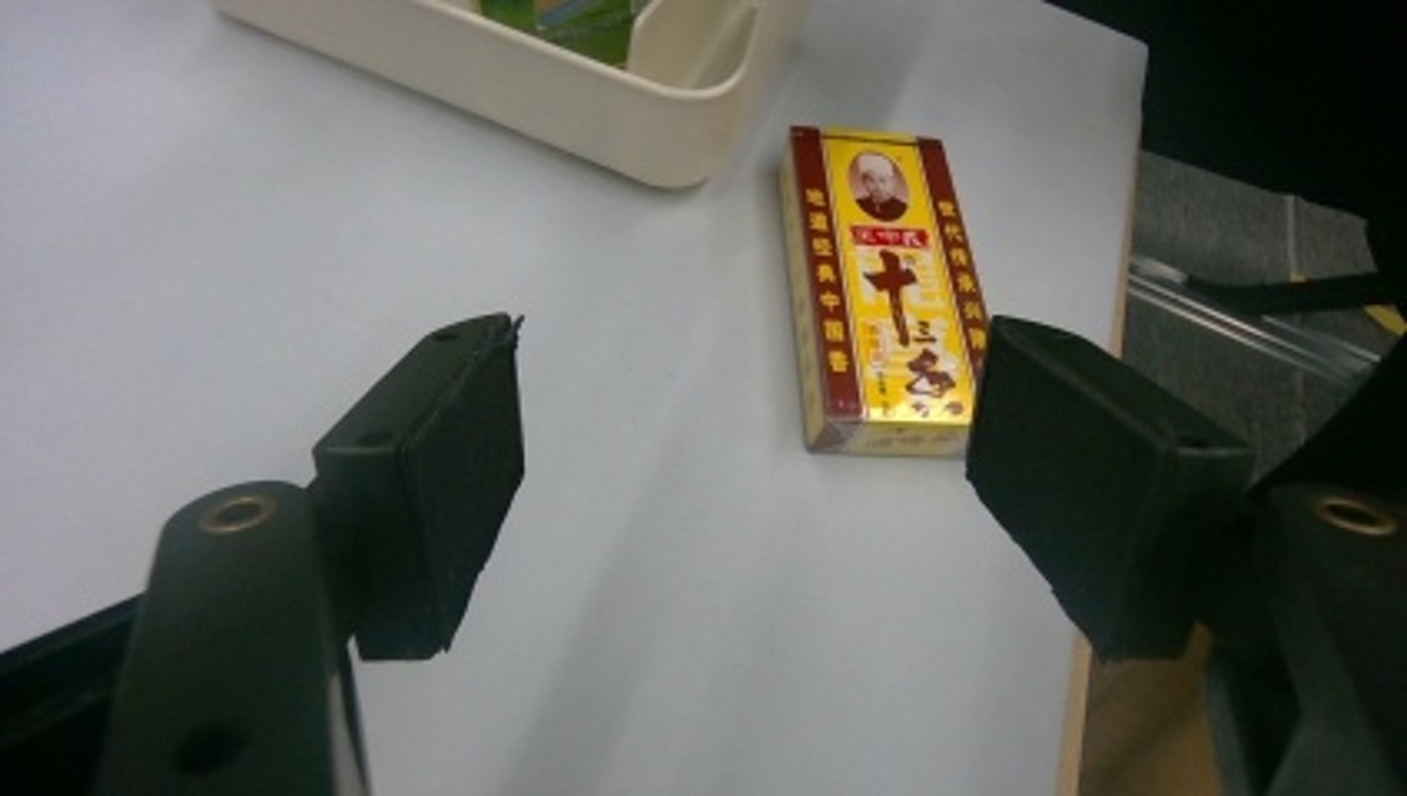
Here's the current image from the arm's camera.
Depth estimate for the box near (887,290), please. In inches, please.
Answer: 9.1
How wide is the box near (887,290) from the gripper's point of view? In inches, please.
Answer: 2.4
